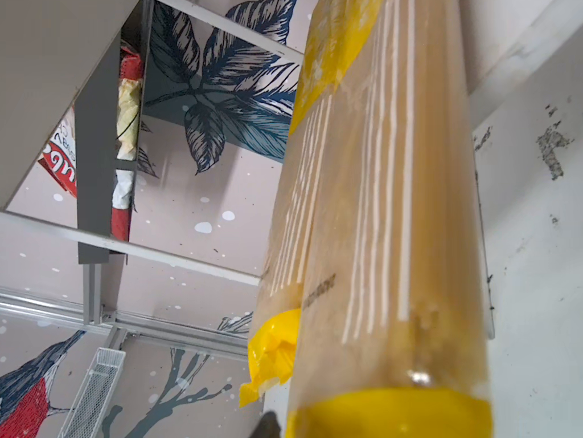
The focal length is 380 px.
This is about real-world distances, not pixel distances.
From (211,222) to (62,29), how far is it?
1.774 feet

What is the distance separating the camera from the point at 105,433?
0.86 m

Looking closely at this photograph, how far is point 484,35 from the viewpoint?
0.11 metres

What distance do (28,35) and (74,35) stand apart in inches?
1.84

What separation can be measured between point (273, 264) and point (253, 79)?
422mm

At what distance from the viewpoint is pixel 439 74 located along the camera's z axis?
0.275 feet

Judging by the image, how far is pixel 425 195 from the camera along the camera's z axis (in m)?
0.07

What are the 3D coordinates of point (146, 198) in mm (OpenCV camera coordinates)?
(-251, -36, 733)

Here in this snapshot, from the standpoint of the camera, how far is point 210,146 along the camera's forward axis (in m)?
0.64

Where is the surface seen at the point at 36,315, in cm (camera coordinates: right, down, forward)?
(-54.6, 19.6, 94.2)

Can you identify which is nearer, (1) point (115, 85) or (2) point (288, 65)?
(1) point (115, 85)

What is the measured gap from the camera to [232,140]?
629 millimetres

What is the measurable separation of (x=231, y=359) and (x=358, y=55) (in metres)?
0.97

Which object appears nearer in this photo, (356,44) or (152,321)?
(356,44)

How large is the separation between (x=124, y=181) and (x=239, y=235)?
0.31m

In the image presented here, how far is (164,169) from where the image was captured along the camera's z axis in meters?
0.69

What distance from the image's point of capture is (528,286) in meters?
0.26

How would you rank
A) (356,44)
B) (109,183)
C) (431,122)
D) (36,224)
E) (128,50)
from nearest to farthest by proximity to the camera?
(431,122)
(356,44)
(36,224)
(128,50)
(109,183)

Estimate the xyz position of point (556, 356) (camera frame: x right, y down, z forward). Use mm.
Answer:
(169, 82, 223)

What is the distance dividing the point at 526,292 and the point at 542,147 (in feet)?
0.36

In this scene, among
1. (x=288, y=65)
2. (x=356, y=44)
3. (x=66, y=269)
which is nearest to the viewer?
(x=356, y=44)

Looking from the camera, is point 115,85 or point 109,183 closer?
point 115,85

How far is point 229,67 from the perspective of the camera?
21.61 inches
